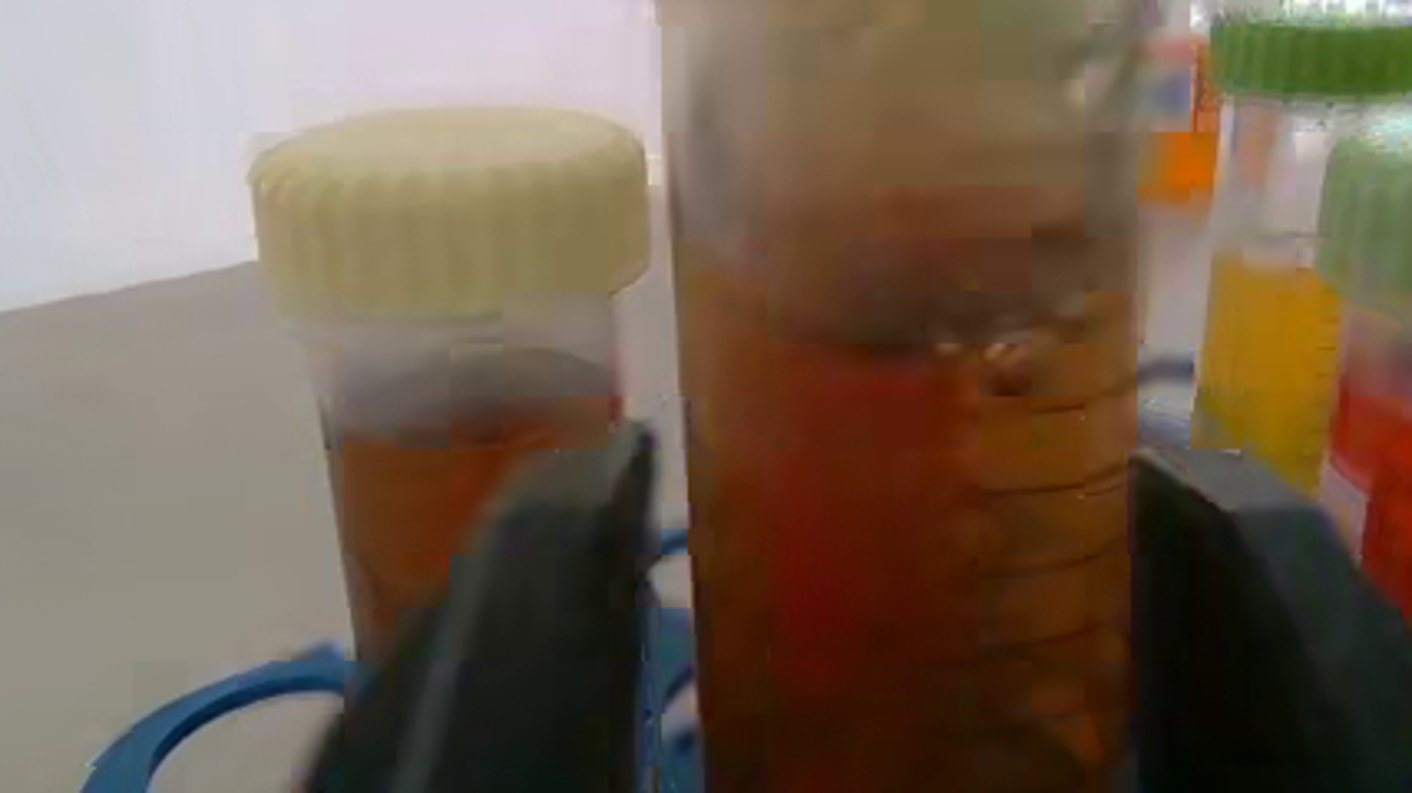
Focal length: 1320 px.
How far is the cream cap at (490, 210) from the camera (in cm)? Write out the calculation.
Real size ≈ 3.4 cm
Opposite edges: (257, 220), (646, 204)
Size in pixels = √((646 − 257)² + (220 − 204)²) = 389 px
Depth = focal length × real size ÷ size in pixels = 1320 × 3.4 ÷ 389 = 11.5 cm
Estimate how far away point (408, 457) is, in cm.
11.6
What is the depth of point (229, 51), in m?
0.562
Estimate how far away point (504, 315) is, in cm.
10.9
